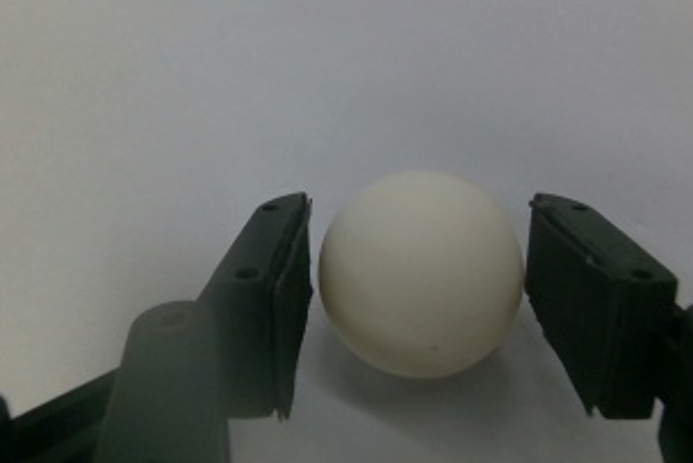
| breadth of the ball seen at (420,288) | 1.3 in. |
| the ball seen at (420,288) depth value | 3.0 in. |
